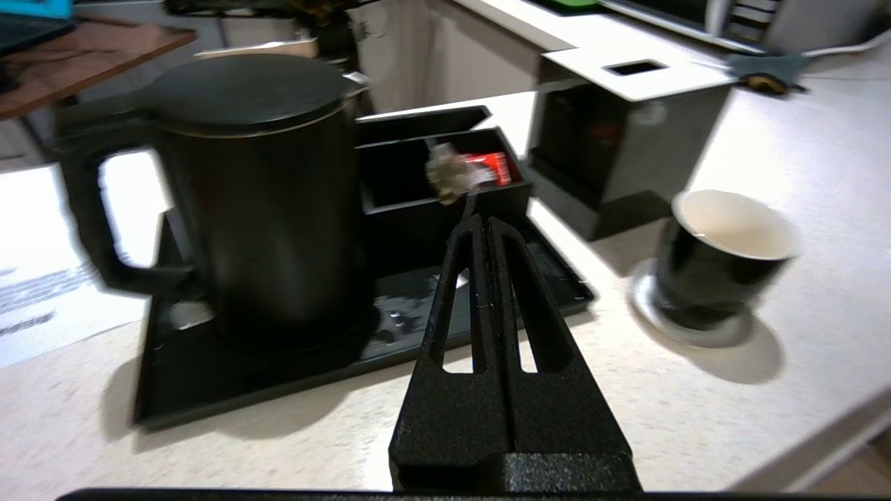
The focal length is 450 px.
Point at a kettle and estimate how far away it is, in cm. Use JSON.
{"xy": [242, 119], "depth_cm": 24.1}
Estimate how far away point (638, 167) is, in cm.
43.5
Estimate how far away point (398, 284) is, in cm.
41.0
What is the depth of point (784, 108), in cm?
77.3
